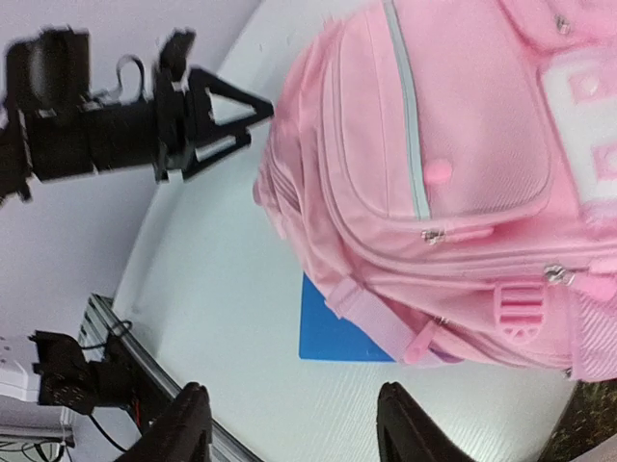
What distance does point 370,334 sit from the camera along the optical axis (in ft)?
0.71

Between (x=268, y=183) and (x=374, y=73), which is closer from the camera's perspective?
(x=374, y=73)

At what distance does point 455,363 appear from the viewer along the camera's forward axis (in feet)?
0.70

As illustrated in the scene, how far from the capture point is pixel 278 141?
0.896 ft

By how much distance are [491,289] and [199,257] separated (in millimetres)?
335

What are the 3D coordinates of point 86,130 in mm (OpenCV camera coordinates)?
(-164, -77, 209)

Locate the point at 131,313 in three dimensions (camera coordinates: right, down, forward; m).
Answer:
(-0.262, 0.126, 0.456)

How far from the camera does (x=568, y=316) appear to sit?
14.2cm

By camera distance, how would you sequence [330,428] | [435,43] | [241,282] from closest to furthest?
[435,43], [330,428], [241,282]

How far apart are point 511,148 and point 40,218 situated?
57.4 centimetres

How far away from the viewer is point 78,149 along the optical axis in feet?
0.69

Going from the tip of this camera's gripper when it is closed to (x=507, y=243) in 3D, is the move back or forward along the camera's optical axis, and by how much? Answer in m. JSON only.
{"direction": "forward", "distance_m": 0.074}

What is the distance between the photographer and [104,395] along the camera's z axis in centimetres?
32.6

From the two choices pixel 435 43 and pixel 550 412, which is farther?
pixel 435 43

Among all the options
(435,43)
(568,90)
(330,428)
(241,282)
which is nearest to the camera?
(568,90)

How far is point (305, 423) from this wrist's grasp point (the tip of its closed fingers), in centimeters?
20.5

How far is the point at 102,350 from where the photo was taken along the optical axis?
0.44 m

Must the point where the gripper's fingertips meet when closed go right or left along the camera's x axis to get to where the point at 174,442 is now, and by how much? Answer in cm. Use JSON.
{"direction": "left", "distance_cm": 3.0}

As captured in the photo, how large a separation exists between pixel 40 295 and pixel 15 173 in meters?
0.36

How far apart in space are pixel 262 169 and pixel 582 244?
250 mm

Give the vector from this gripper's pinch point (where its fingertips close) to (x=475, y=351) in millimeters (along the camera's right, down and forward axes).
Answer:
(109, 26, 90)

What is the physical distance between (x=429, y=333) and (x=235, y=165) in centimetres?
32.0

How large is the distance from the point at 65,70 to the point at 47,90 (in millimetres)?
19

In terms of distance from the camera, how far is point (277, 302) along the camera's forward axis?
318 mm

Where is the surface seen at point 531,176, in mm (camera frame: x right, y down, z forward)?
(135, -32, 162)

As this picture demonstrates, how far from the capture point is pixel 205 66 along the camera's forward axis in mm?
548

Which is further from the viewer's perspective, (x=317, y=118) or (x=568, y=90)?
(x=317, y=118)
